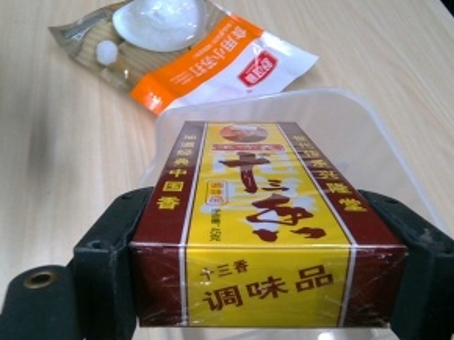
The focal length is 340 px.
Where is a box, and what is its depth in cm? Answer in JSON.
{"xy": [265, 248], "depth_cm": 6.8}
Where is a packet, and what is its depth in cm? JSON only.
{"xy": [238, 63], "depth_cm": 31.5}
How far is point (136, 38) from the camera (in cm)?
30.9
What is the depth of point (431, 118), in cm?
32.7
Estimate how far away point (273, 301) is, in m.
0.072
